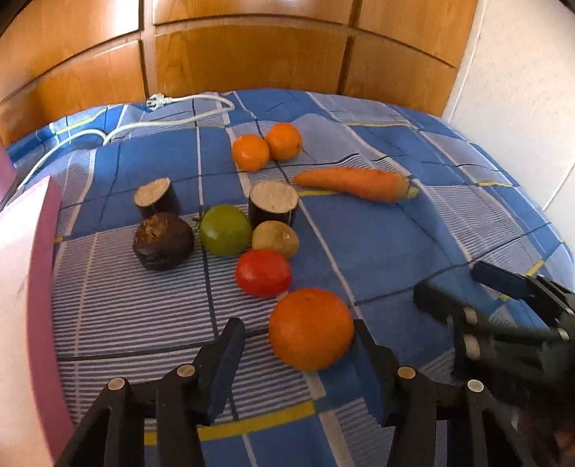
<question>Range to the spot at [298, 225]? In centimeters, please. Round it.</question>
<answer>I'd estimate 18 centimeters.</answer>
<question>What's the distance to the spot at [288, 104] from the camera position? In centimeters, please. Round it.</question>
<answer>I'd say 35 centimeters.</answer>
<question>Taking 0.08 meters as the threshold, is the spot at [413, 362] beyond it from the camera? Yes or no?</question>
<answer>Yes</answer>
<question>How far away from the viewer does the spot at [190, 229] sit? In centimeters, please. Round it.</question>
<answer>Roughly 15 centimeters from the viewpoint.</answer>
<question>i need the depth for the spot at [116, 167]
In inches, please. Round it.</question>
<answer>Somewhere near 8 inches.</answer>
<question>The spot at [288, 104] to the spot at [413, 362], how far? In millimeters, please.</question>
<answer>approx 376 millimeters</answer>
